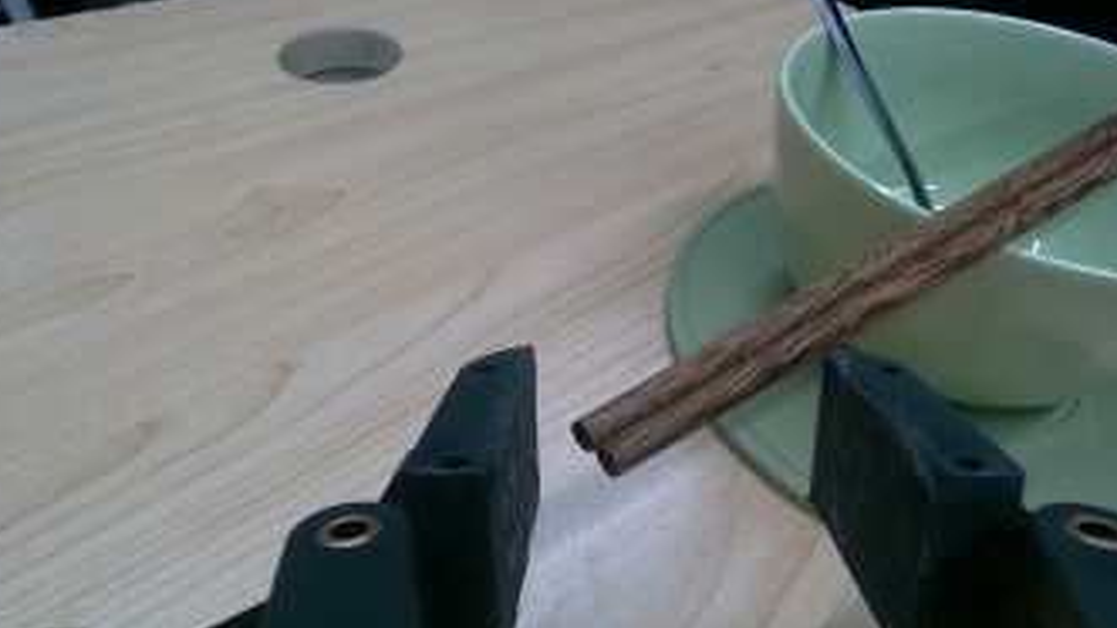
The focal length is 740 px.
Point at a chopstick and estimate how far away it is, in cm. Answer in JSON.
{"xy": [987, 231], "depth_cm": 12.6}
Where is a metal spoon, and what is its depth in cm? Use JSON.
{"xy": [825, 1], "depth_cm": 19.4}
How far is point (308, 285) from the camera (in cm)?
21.2
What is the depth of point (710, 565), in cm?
16.4
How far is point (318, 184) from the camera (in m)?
0.24
